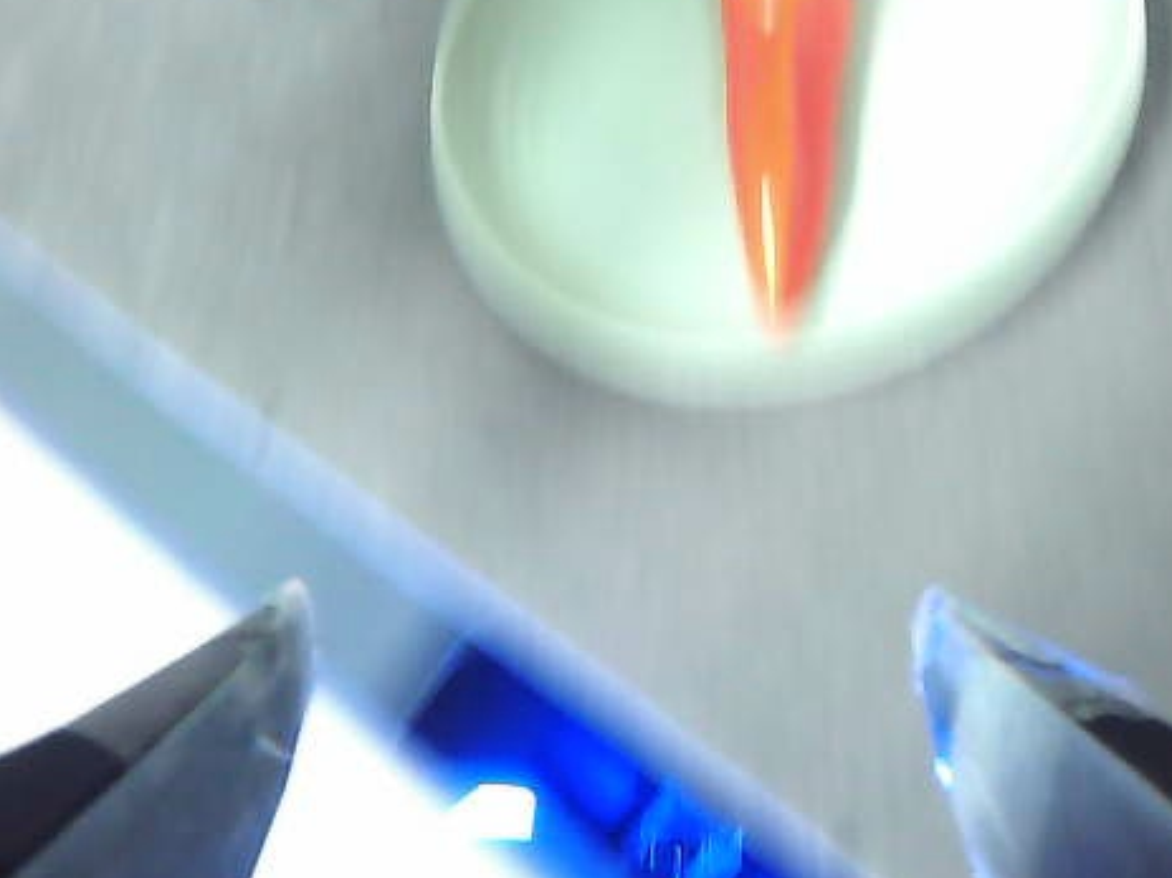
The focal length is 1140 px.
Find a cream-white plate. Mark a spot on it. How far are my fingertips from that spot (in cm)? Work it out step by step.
Where the fingertips would meet: at (619, 623), depth: about 13.4 cm
Cream-white plate: at (586, 198), depth: about 34.9 cm
Ahead = object depth - fingertip depth = 34.9 - 13.4 = 21.5 cm
Right of the fingertips: about -1.0 cm
Down from the fingertips: about -8.9 cm
Total distance = sqrt(ahead^2 + right^2 + down^2) = sqrt(21.5^2 + (-1.0)^2 + (-8.9)^2) = 23.3 cm
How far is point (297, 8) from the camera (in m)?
0.403
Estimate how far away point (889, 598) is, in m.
0.295
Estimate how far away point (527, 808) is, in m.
0.310
